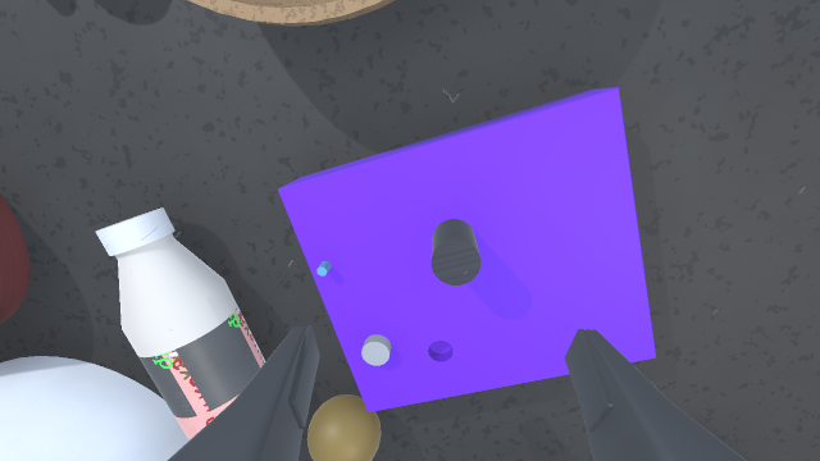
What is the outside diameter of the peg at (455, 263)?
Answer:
1.9 cm
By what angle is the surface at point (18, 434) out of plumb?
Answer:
7 deg
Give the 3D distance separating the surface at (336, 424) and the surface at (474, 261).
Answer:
13.1 cm
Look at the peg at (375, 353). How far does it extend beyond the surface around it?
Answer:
0.6 cm
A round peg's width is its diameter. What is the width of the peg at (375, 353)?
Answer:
1.4 cm
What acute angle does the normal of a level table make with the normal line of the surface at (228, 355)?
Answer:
64 deg
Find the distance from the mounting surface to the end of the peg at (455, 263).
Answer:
2.8 cm
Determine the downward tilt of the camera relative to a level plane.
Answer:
71 deg
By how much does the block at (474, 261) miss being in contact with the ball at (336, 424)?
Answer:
0.8 cm
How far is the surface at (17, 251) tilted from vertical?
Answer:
7 deg
